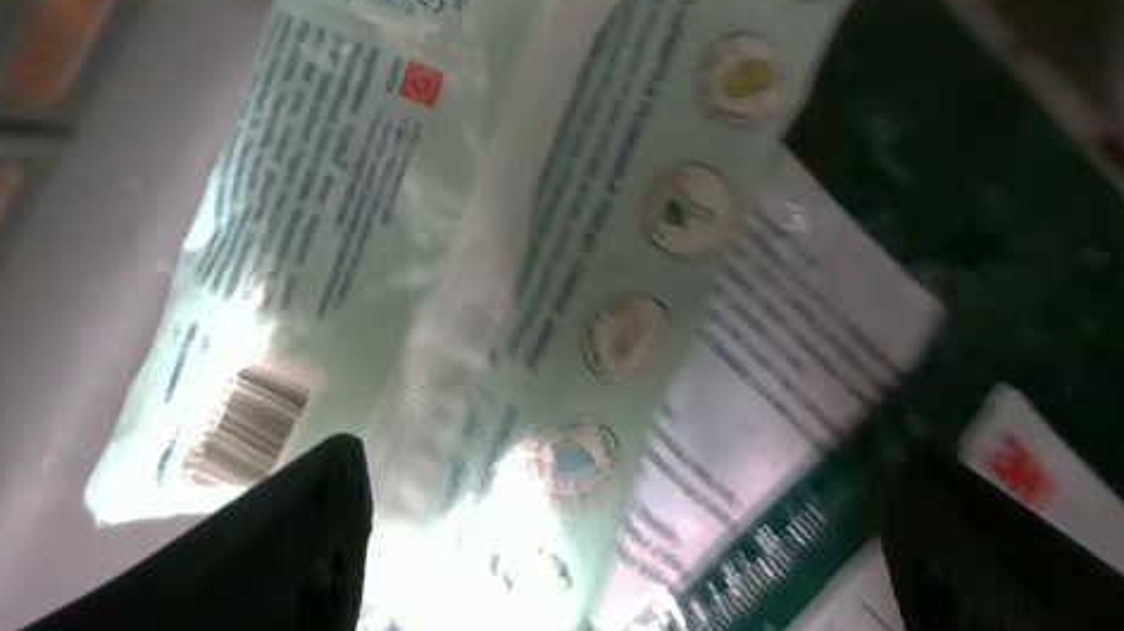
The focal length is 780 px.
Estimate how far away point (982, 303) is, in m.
0.137
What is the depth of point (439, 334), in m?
0.106
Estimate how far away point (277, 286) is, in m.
0.110
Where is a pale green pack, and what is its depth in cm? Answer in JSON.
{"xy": [536, 65], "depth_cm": 10.5}
